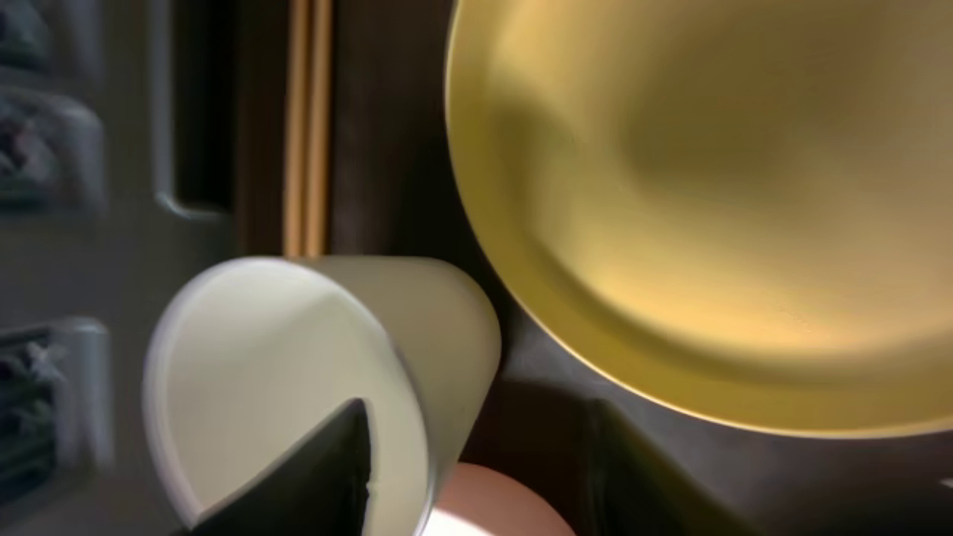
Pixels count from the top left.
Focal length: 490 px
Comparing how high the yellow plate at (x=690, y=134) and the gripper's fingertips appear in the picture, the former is higher.
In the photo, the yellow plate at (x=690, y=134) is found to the right of the gripper.
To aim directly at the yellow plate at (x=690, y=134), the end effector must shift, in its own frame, up.
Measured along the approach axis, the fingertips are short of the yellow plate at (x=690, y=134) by 8 cm.
